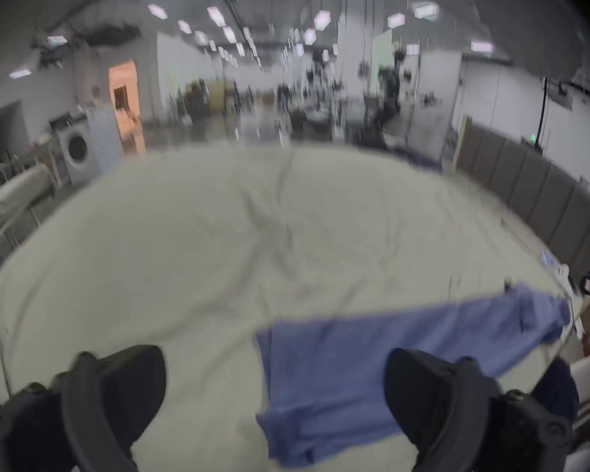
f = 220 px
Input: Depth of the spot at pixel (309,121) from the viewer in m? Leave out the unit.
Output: 3.778
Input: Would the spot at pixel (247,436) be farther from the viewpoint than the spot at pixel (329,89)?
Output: No.
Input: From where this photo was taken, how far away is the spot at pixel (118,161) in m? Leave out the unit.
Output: 2.048
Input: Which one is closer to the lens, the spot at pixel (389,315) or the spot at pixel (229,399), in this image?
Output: spot at pixel (229,399)
